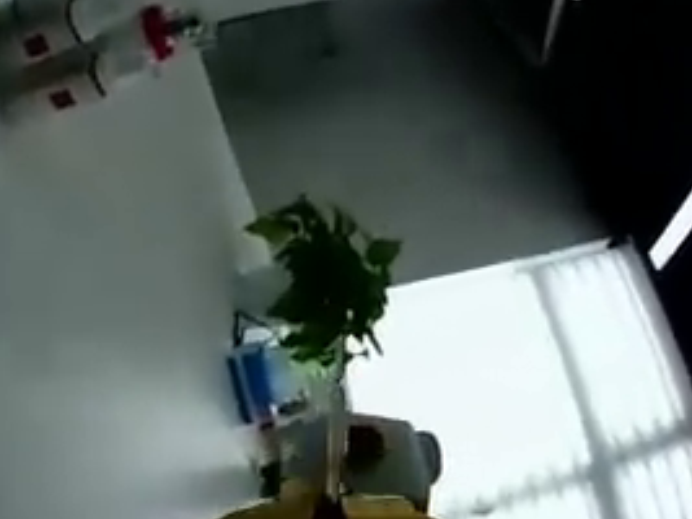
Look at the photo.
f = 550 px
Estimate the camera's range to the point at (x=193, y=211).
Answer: ~89.2 cm
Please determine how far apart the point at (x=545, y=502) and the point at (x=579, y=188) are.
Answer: ~171.5 cm
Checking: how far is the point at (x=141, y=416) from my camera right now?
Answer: ~48.0 cm
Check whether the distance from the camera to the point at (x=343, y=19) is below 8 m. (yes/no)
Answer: yes
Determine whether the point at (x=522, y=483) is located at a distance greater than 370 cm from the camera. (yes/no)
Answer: no
